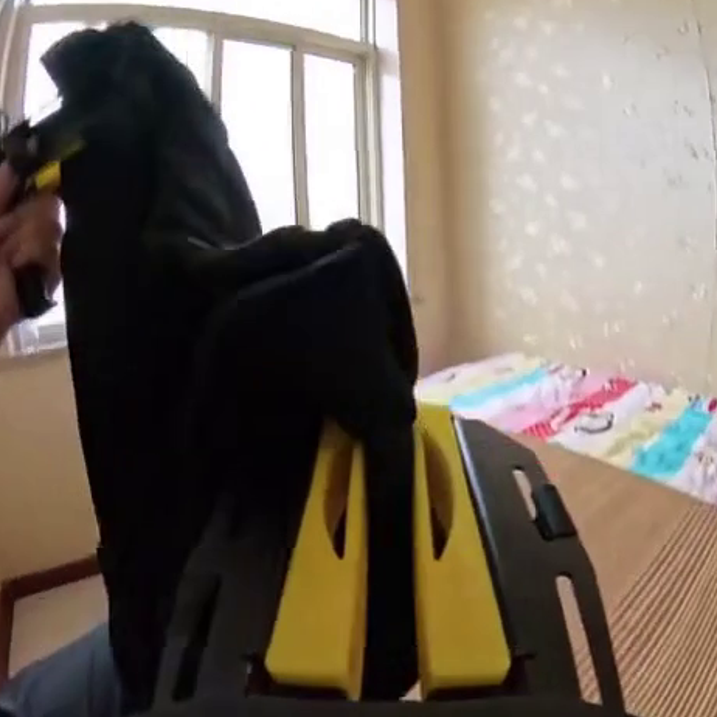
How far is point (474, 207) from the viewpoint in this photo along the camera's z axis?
212.8 cm

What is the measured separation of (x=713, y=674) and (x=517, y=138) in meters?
2.11

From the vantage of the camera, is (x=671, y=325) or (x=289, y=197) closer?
(x=671, y=325)

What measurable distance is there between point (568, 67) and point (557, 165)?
0.46 m

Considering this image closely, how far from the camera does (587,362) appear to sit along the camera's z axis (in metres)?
1.72

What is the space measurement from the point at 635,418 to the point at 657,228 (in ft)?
2.56

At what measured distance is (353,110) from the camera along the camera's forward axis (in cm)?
220.9

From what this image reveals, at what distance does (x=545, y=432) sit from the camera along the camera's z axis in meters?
1.13

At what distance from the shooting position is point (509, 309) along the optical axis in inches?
80.41

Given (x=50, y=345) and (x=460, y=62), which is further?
(x=460, y=62)

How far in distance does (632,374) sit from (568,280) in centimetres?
49.1

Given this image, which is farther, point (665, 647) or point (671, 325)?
point (671, 325)

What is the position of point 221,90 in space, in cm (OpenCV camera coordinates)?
(-64.1, -124.5, 179.5)

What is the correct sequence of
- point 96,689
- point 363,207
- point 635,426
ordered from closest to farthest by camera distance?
1. point 96,689
2. point 635,426
3. point 363,207

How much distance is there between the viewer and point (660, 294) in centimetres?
142.7

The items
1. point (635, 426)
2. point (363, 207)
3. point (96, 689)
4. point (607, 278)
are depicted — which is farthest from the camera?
point (363, 207)

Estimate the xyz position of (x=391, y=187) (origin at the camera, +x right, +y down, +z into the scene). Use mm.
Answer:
(165, -905, 2224)

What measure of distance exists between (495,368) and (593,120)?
115.1 centimetres

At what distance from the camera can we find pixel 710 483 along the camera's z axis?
75.9cm

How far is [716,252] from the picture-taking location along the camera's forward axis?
48.11 inches

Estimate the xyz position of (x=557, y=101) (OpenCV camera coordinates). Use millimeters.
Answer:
(845, -1158, 1644)

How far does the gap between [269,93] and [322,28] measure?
1.717 feet

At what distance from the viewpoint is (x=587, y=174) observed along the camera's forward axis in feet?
5.27
